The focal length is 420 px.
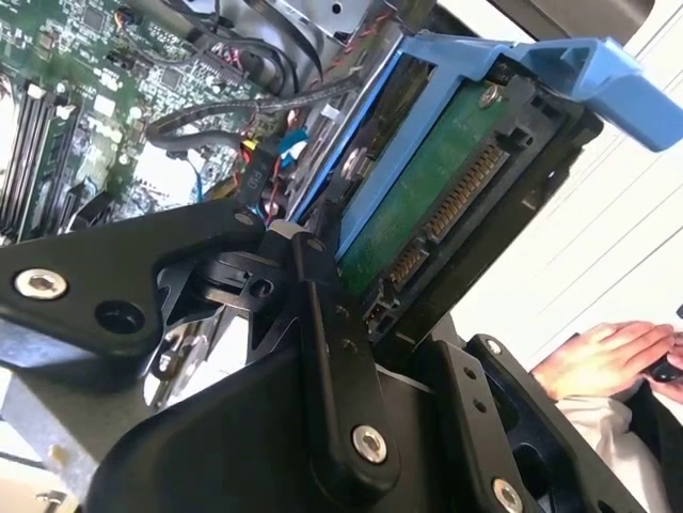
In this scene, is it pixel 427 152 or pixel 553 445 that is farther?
pixel 427 152

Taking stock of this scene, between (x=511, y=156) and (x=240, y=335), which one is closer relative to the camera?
(x=511, y=156)

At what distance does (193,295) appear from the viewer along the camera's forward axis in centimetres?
10.3

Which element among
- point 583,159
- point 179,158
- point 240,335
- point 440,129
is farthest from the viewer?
point 583,159

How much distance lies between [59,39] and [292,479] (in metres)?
0.353

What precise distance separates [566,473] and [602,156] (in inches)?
13.71

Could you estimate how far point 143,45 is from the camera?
29.7 centimetres

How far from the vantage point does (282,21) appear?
29.9 cm

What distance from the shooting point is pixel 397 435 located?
7.9cm

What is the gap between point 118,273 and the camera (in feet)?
0.247

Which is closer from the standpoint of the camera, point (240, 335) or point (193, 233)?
point (193, 233)

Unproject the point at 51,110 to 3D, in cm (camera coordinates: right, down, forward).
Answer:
(-20.8, -10.4, 30.2)

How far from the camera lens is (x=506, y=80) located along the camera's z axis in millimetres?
96

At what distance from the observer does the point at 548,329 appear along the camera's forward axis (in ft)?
1.513

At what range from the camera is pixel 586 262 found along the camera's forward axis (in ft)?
1.358

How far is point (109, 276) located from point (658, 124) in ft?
0.331

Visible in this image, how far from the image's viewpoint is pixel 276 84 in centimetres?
31.5

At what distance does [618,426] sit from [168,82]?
3.203 feet

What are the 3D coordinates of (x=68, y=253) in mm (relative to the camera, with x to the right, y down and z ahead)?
(-47, 0, 73)

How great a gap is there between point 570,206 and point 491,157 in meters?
0.341

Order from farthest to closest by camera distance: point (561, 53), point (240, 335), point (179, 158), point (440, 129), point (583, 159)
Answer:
point (583, 159) → point (179, 158) → point (240, 335) → point (440, 129) → point (561, 53)

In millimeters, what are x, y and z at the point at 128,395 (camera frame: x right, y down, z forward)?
(-34, 23, 68)

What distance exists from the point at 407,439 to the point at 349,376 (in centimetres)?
1.7
